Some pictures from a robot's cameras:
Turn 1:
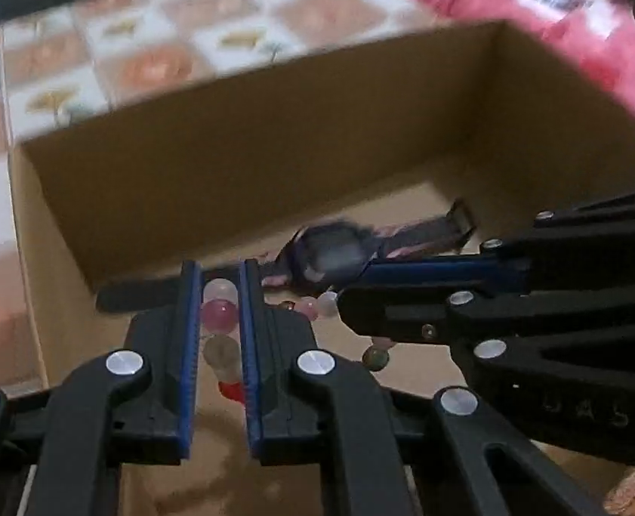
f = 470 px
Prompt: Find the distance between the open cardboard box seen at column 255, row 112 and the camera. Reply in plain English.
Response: Estimated at 22.4 centimeters.

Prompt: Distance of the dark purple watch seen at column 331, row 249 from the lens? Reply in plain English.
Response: Depth: 26.6 centimeters.

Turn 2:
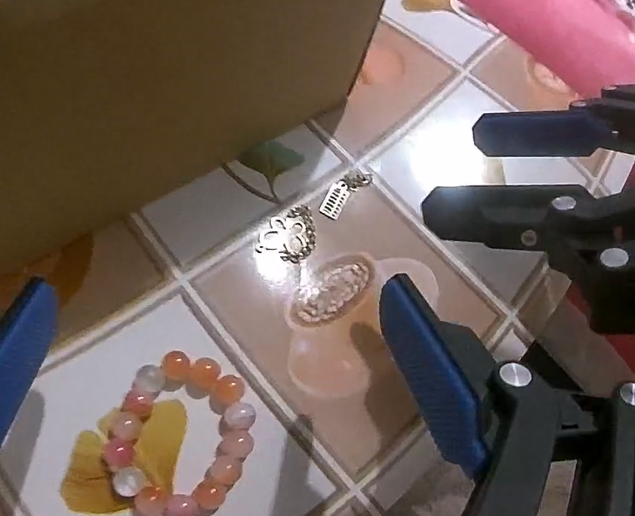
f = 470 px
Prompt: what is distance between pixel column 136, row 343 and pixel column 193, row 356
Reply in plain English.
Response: Looks like 2.0 centimeters.

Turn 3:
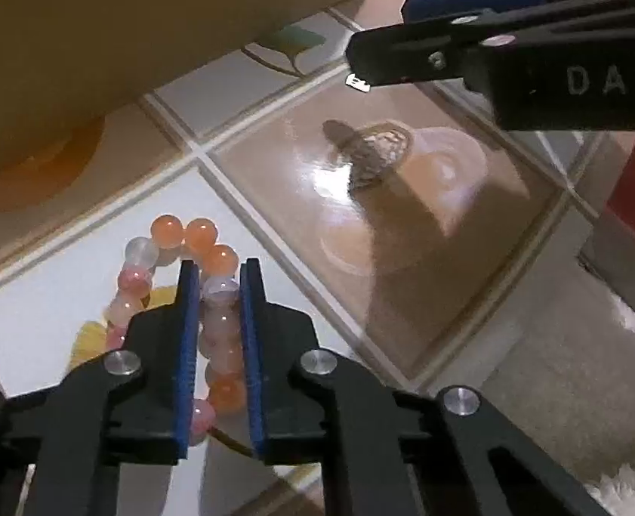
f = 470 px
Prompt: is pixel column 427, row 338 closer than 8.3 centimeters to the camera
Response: No

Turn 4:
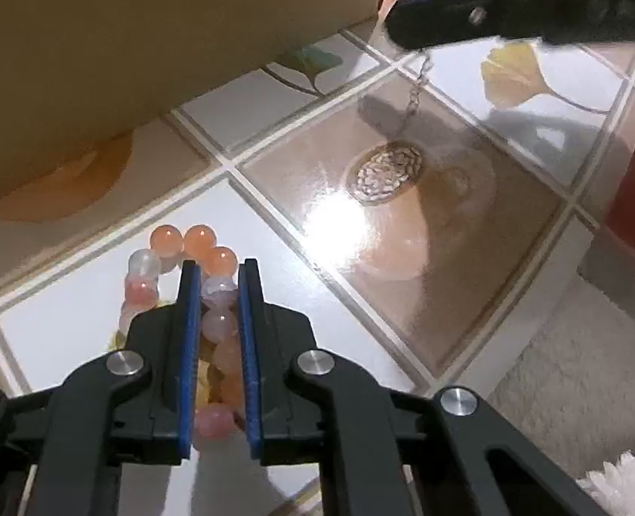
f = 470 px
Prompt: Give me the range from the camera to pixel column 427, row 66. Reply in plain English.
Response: 19.9 centimeters.

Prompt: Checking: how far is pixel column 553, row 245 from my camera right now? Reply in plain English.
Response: It's roughly 16.1 centimeters from the lens.

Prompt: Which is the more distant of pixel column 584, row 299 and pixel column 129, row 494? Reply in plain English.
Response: Probably pixel column 584, row 299.

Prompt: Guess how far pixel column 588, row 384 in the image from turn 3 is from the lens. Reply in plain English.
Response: Looks like 13.0 centimeters.

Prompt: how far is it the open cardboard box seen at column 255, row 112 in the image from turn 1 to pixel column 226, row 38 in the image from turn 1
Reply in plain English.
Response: 24.8 centimeters or so.

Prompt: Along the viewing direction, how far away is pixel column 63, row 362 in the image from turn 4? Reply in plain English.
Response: 11.4 centimeters or so.

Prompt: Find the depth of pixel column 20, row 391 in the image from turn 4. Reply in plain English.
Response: It's 10.7 centimeters away.

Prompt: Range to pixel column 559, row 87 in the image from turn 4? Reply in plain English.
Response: I'd say 20.3 centimeters.

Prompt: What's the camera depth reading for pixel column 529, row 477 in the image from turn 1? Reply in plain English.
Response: Approximately 6.4 centimeters.

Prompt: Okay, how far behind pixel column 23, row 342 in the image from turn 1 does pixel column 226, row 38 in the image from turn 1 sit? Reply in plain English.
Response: 19.4 centimeters farther.

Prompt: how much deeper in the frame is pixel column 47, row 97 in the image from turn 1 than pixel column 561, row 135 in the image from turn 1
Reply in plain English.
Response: It's 8.7 centimeters farther away.

